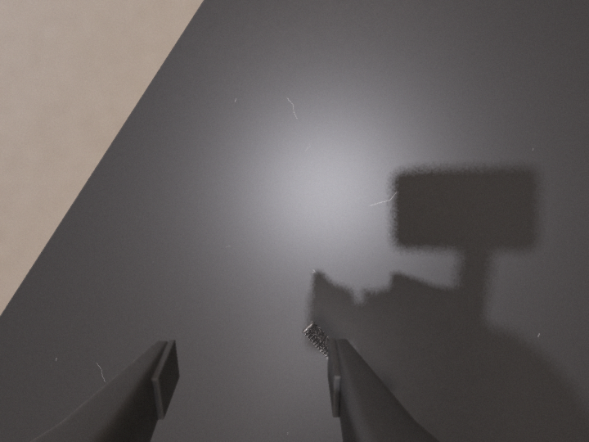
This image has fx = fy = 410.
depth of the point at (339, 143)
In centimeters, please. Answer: Approx. 23.7 centimeters
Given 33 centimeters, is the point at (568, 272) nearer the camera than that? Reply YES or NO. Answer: YES
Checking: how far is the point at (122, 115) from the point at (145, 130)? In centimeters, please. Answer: Approx. 38.4 centimeters
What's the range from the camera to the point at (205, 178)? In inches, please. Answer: Approx. 10.1 inches
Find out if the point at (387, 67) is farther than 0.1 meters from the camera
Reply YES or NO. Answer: YES
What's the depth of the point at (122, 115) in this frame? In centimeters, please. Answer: Approx. 59.9 centimeters
